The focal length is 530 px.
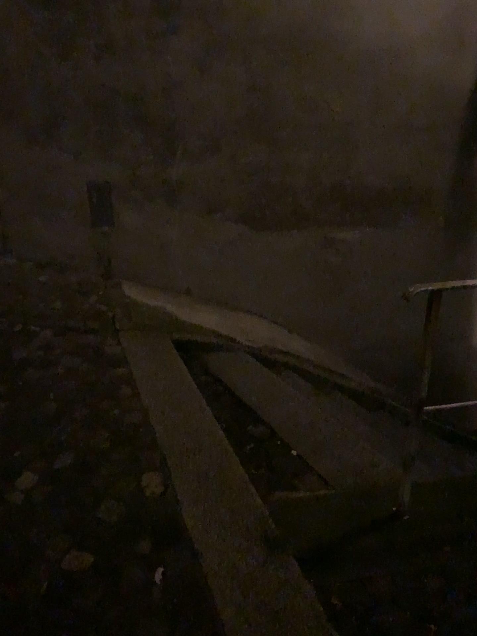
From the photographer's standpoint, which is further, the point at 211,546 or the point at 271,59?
the point at 271,59

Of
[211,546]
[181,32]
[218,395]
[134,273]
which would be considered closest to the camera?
[211,546]

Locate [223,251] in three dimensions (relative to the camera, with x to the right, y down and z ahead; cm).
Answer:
(-10, -42, 366)

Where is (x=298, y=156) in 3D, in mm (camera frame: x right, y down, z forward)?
(385, -981, 3354)

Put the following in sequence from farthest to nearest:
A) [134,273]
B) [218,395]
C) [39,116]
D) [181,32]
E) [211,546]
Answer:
[134,273] > [39,116] > [181,32] > [218,395] > [211,546]

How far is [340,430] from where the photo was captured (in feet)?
8.41

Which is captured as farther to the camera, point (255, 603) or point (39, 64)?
point (39, 64)

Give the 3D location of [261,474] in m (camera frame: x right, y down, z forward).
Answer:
(0.09, 0.66, 2.15)

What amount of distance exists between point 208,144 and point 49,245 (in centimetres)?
130

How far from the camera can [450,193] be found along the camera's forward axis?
3.38m

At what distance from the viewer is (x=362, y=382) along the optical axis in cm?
369

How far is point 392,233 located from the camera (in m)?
3.52

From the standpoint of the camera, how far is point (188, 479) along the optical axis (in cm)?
192

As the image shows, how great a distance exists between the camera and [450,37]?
302cm

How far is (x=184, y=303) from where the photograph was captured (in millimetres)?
3766

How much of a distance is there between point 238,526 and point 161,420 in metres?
0.68

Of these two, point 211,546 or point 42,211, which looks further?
point 42,211

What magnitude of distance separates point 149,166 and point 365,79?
4.74 ft

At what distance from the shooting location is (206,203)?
11.6 ft

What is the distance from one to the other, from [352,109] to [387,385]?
1.94 metres

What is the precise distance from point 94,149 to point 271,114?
45.8 inches

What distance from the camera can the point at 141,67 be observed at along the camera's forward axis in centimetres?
322

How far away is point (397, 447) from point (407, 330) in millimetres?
1332
